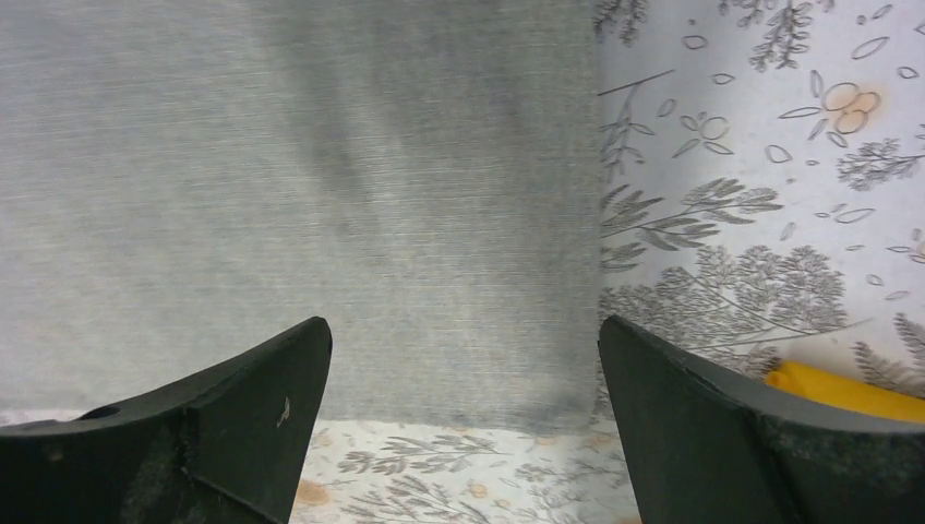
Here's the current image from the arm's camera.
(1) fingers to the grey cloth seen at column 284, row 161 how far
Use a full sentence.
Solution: Measured at the fingertips, my distance to the grey cloth seen at column 284, row 161 is 10.0 cm.
